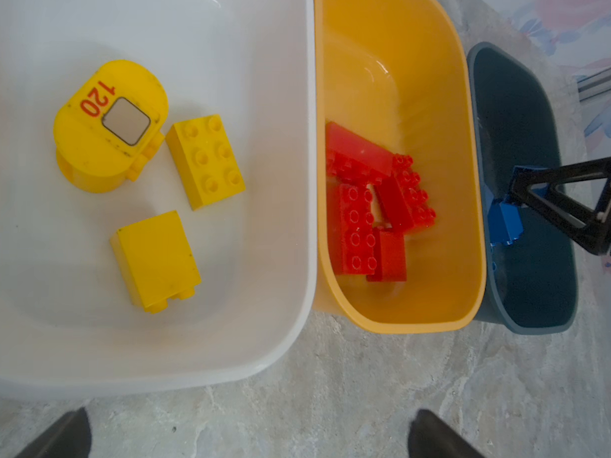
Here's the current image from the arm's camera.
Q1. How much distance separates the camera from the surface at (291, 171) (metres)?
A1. 0.197

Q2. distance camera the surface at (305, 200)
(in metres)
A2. 0.184

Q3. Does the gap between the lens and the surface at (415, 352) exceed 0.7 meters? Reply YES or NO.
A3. NO

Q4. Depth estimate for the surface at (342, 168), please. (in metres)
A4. 0.263

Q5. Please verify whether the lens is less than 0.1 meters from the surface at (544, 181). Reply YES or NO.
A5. NO

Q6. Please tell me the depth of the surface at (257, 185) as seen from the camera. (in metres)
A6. 0.223

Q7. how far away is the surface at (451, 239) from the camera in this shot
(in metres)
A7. 0.298

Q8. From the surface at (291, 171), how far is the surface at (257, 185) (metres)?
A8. 0.035

